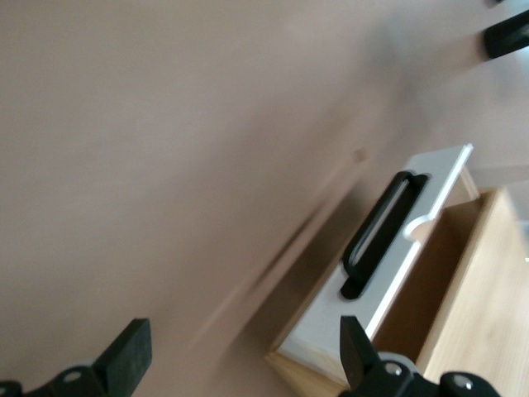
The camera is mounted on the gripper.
| the handle at column 382, row 234 up/down from approach axis (gripper frame) | Up: 0.9 cm. |
| the handle at column 382, row 234 side relative to gripper (left/right) | Right. |
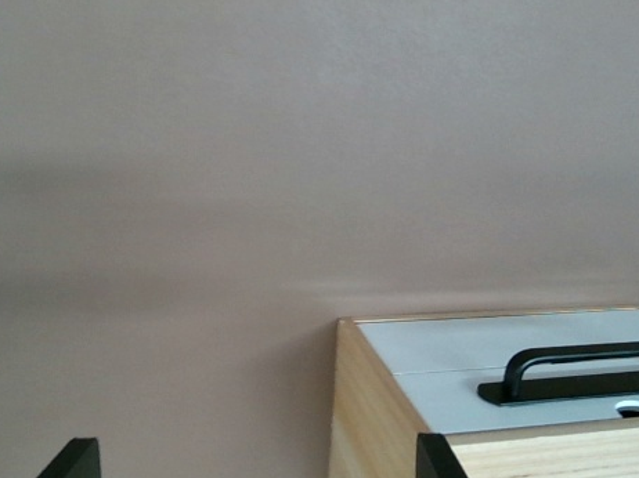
| the handle at column 602, row 355 side relative to gripper (left/right) | Right. |
